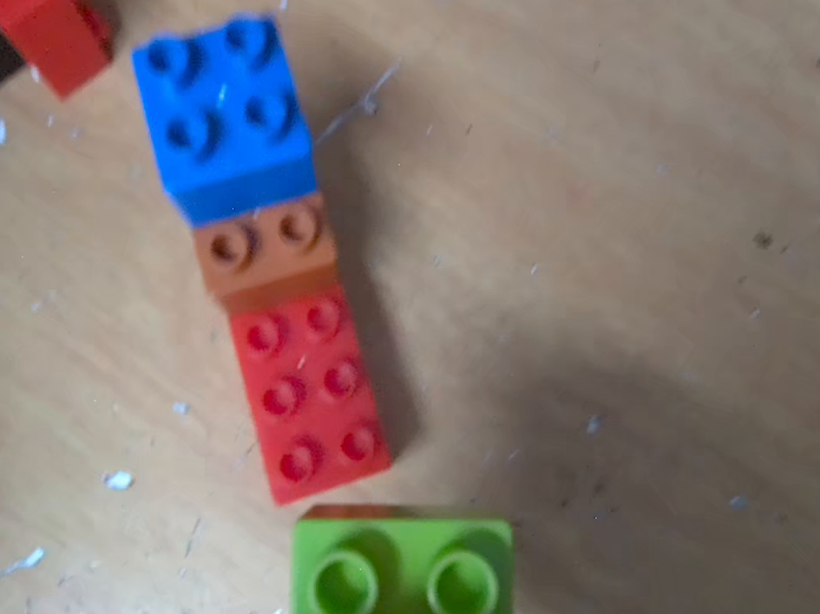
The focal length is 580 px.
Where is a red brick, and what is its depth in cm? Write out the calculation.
Pixel: (314, 395)
Opposite edges: (252, 411), (367, 378)
Span in the image = √((367 − 252)² + (411 − 378)²) = 120 px
Real span ≈ 3.1 cm
Depth = focal length × real span / span in the image = 580 × 3.1 / 120 = 15.0 cm
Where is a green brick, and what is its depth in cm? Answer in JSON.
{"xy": [401, 585], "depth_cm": 8.1}
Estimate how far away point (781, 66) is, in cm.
20.0
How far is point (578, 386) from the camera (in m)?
0.178
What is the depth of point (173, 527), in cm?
16.6
